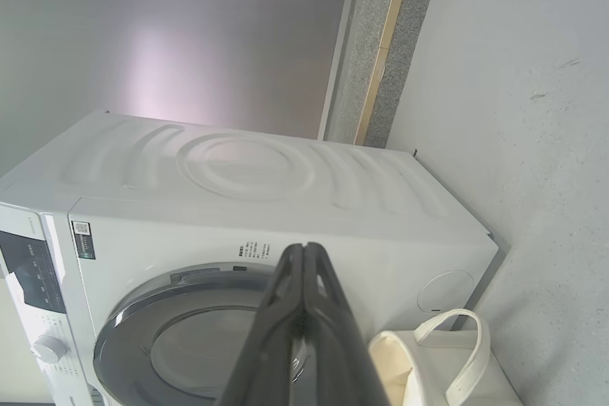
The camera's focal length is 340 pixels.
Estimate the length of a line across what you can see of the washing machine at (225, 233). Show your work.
True size ~ 86.7 cm
Endpoints: (24, 329), (399, 152)
Size in the image = sqrt((399 - 24)**2 + (329 - 152)**2) = 415 px
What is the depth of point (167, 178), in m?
0.58
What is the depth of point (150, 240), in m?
0.50
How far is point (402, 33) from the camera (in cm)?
97.5
